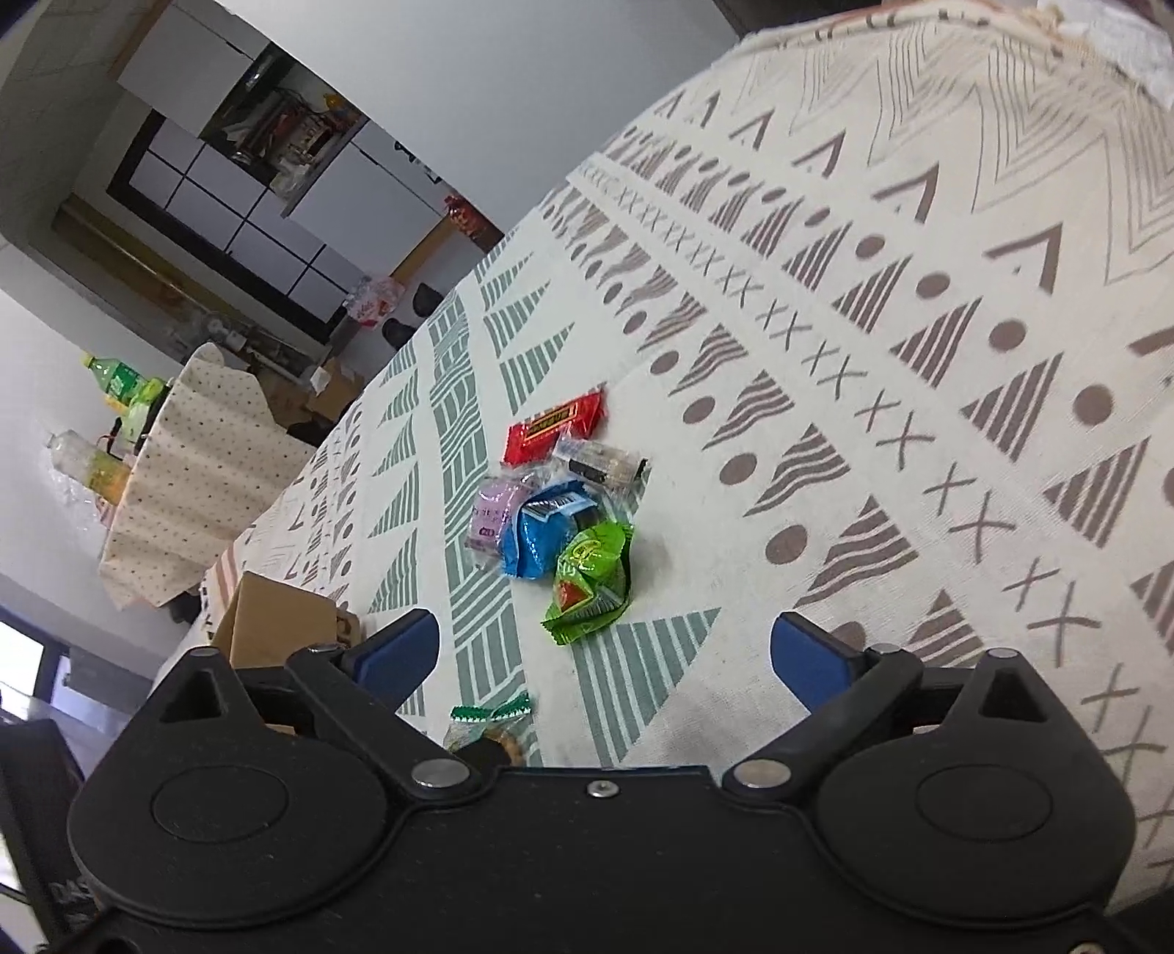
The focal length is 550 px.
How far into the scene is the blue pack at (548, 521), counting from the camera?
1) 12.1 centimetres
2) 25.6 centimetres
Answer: 2)
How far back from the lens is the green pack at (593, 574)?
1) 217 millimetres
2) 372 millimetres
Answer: 1)
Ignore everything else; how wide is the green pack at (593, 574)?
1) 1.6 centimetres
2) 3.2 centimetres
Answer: 2)
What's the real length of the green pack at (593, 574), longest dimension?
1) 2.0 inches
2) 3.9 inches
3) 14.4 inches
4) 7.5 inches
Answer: 1)
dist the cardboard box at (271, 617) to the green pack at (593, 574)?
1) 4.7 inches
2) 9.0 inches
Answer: 2)
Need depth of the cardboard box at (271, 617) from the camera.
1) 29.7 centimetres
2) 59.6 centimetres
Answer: 1)
